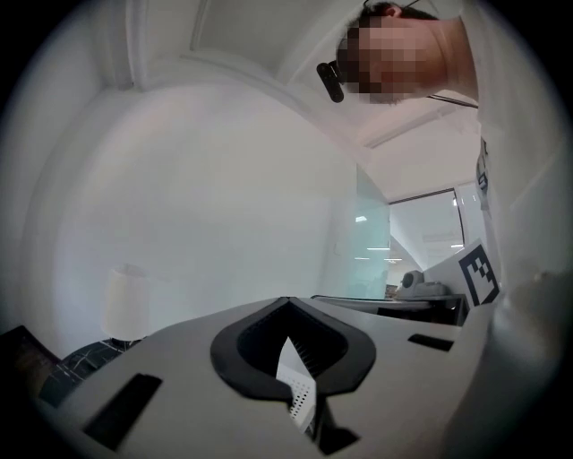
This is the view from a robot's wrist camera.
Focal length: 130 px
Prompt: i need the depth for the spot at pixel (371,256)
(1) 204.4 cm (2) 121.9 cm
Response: (2) 121.9 cm

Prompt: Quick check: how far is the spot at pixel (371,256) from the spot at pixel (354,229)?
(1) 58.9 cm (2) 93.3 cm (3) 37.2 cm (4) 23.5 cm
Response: (3) 37.2 cm

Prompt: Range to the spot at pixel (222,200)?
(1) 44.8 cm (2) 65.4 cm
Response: (2) 65.4 cm

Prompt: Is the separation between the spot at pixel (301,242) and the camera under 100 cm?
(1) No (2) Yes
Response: (2) Yes

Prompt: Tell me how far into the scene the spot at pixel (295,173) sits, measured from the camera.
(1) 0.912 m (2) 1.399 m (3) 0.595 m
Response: (1) 0.912 m

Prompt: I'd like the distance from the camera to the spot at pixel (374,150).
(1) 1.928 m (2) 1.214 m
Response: (1) 1.928 m

